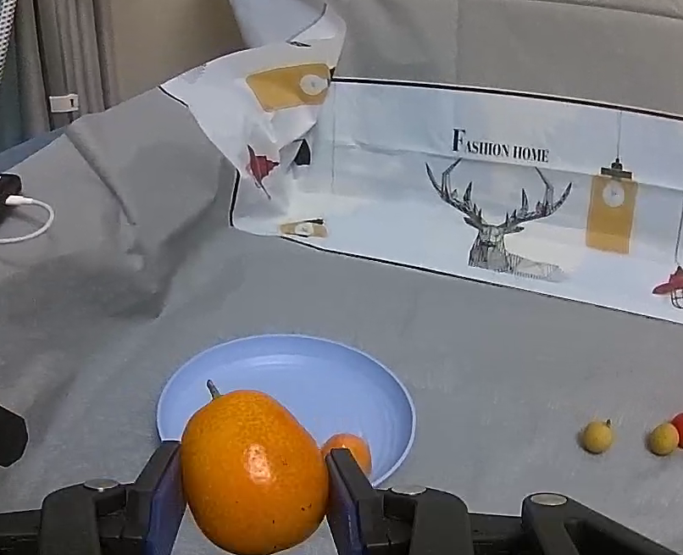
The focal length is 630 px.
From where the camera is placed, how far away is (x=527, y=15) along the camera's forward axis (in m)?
0.730

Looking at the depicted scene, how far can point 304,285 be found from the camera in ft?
2.264

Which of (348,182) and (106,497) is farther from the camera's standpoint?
(348,182)

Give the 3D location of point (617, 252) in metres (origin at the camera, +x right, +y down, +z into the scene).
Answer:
(0.355, -0.034, 0.762)

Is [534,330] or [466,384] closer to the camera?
[466,384]

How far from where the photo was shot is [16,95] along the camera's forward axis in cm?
94.2

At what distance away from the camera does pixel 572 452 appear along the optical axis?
0.477 m

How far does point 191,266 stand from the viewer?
2.205 ft

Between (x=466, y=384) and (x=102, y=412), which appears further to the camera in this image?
(x=466, y=384)

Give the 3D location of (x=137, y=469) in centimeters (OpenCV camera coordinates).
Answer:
(-14.7, 14.0, 43.1)

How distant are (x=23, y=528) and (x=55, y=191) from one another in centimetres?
48.3

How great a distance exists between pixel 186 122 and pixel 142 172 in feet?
0.378

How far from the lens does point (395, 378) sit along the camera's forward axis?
51.4cm

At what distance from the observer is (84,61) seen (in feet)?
3.557

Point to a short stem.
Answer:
[213,390]

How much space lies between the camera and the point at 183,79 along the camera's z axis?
72.6 cm

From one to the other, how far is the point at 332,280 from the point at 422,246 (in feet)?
0.468

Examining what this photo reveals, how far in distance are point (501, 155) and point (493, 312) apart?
9.32 inches
